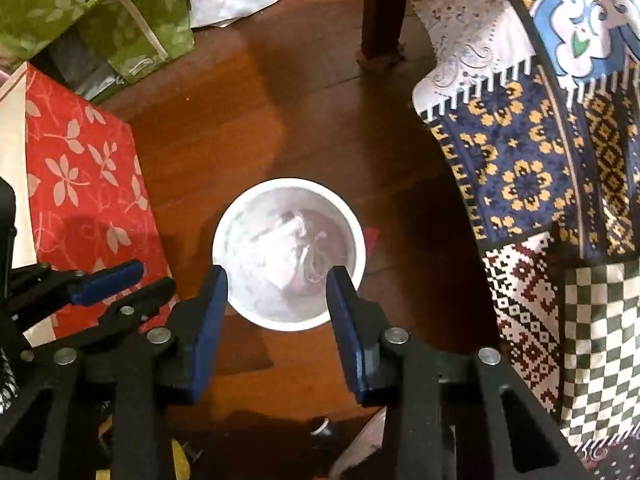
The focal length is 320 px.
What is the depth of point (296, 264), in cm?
51.7
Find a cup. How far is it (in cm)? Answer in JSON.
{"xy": [349, 218], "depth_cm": 35.6}
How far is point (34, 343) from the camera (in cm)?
26.0
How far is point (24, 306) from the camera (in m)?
0.119
